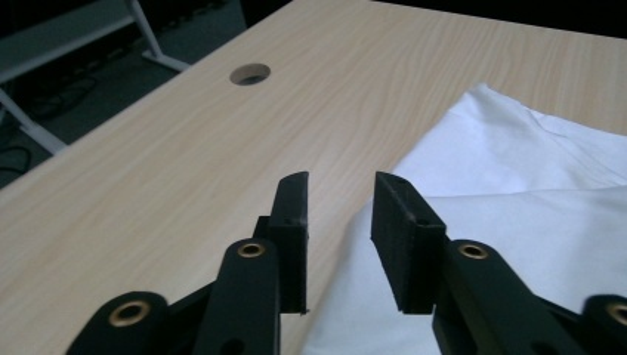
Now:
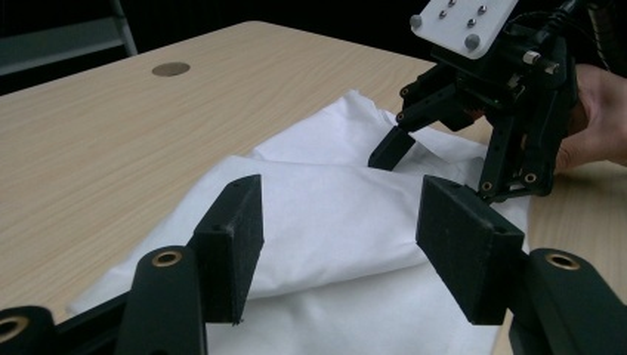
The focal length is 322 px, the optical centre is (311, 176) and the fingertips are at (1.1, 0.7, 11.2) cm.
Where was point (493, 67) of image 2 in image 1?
out of view
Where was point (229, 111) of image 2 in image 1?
[345, 127]
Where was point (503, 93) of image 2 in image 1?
out of view
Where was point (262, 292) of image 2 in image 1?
out of view
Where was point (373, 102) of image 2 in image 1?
[518, 102]
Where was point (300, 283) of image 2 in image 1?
out of view
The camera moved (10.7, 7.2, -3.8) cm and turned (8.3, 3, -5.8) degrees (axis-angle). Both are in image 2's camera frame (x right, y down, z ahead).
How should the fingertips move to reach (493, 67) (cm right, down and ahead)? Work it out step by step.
Same point in image 1: out of view, so can't triangulate
Depth by eye ~ 18.7 cm
Right of the camera = (x - centre x) * depth / focal length = (493 - 311) * 18.7 / 322 = 10.6 cm
Down from the camera = (y - centre y) * depth / focal length = (67 - 176) * 18.7 / 322 = -6.3 cm
Offset = (right, down, depth) - fingertips = (10.6, -6.3, 18.7) - (1.1, 0.7, 11.2) = (9.5, -7.0, 7.5) cm
Would the fingertips close on that exact spot? no
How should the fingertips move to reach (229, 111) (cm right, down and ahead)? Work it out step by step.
Same point in image 1: (345, 127)
Lens distortion: small
With the camera's turn undone = (345, 127) rotated by (-8.3, -3, 5.8) degrees = (330, 177)
Disparity in x = 330 - 229 = 101 px
Pixels from centre = 330 - 311 = 19 px
Depth = (focal length * move right - pixels from centre * move ahead) / disparity = (322 * 10.7 - 19 * (-3.8)) / 101 = (3445.4 - (-72.2)) / 101 = 3517.6 / 101 = 34.8 cm
Right of the camera = (x - centre x) * depth / focal length = (229 - 311) * 34.8 / 322 = -8.9 cm
Down from the camera = (y - centre y) * depth / focal length = (111 - 176) * 34.8 / 322 = -7.0 cm
Offset = (right, down, depth) - fingertips = (-8.9, -7.0, 34.8) - (1.1, 0.7, 11.2) = (-10.0, -7.7, 23.6) cm
Would the fingertips close on that exact spot? no
